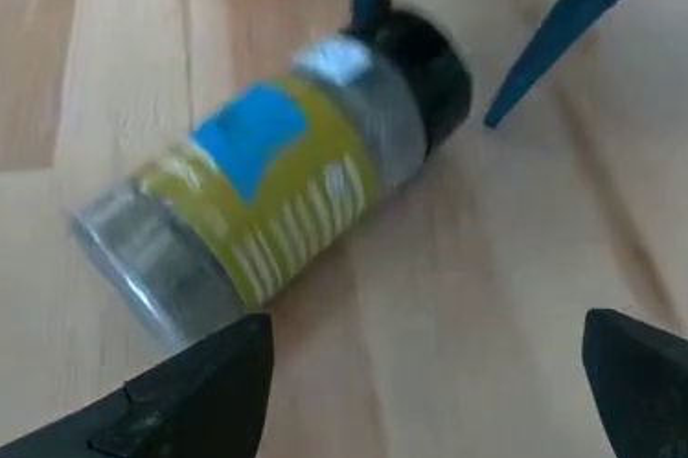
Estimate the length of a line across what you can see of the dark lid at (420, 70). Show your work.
Real span ≈ 3.9 cm
Edges: (385, 14), (457, 127)
Span in the image = √((457 - 385)² + (127 - 14)²) = 134 px
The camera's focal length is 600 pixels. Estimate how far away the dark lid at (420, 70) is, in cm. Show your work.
Distance = focal length × real span / span in the image = 600 × 3.9 / 134 = 17.5 cm
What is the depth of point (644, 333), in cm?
9.1
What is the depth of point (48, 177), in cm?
18.5
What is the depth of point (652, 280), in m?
0.17
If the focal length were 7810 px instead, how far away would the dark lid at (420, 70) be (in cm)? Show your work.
Distance = focal length × real span / span in the image = 7810 × 3.9 / 134 = 227.3 cm
